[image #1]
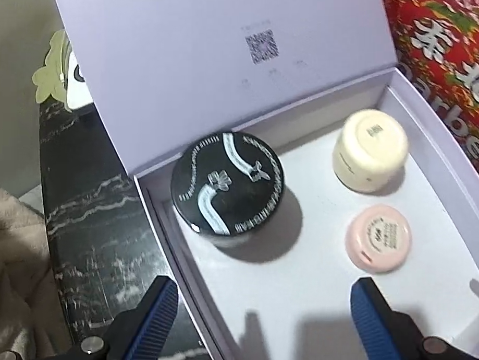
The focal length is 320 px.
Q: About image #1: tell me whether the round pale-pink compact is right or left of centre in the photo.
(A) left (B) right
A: B
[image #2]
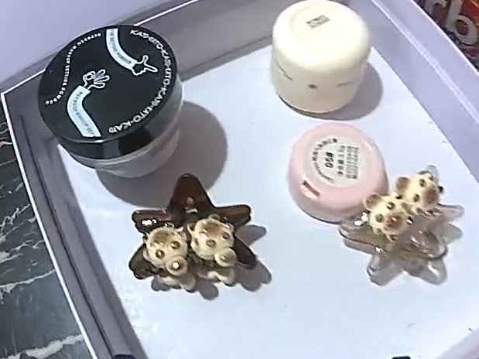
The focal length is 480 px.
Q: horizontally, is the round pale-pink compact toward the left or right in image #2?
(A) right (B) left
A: A
